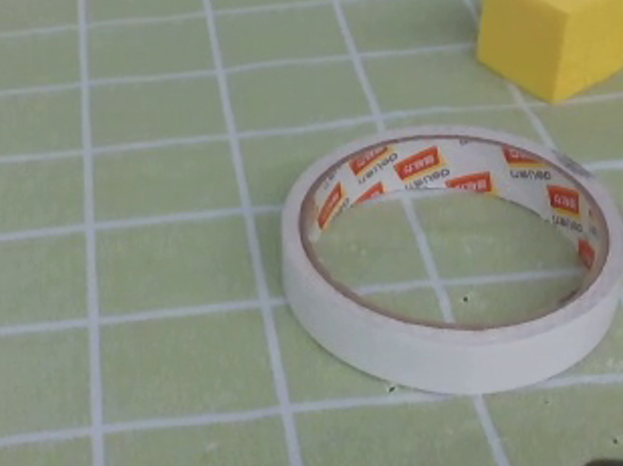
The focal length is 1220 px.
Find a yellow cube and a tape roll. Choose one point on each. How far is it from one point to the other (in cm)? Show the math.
Yellow cube: pixel (561, 7), depth ≈ 39.4 cm
Tape roll: pixel (458, 360), depth ≈ 31.1 cm
Difference in the image plane ≈ 11.6 cm
Depth difference = 39.4 - 31.1 = 8.3 cm
Distance = √(difference in the image plane² + depth difference²) = √(11.6² + 8.3²) = 14.3 cm
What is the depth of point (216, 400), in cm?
32.2
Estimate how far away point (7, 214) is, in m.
0.388
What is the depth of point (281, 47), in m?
0.456
